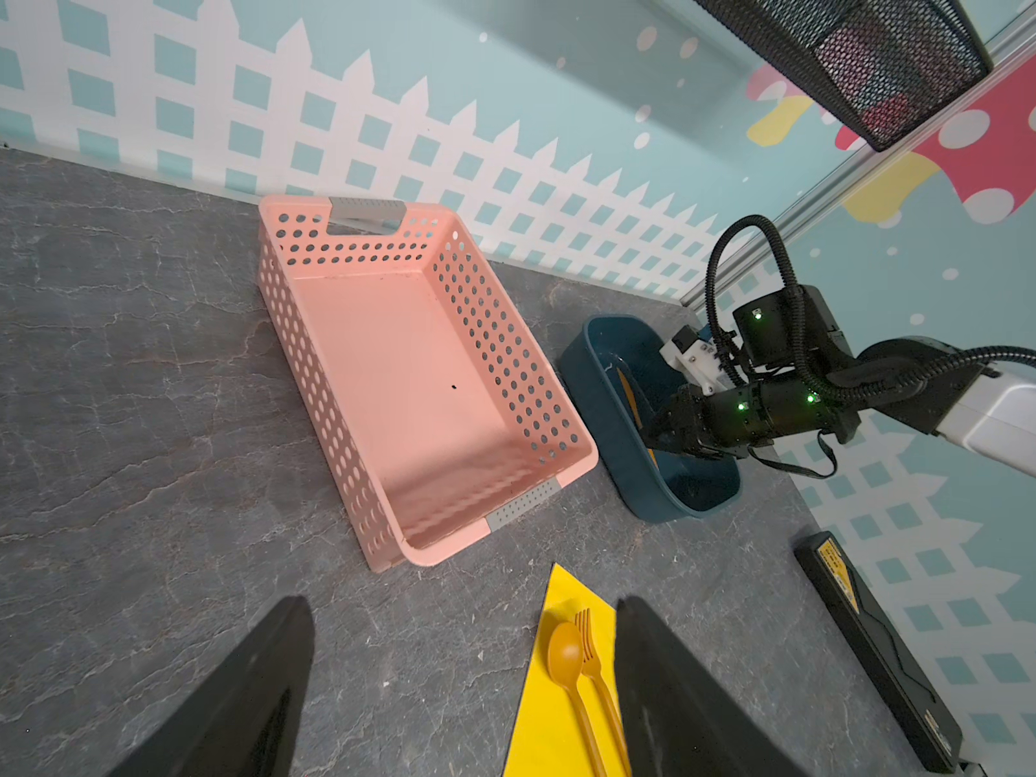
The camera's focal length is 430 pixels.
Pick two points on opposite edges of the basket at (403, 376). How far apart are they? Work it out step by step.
True span ≈ 29.9 cm
Edges: (355, 198), (492, 531)
Apparent span = √((492 − 355)² + (531 − 198)²) = 360 px
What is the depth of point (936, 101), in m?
0.394
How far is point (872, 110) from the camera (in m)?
0.397
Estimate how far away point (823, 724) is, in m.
0.469
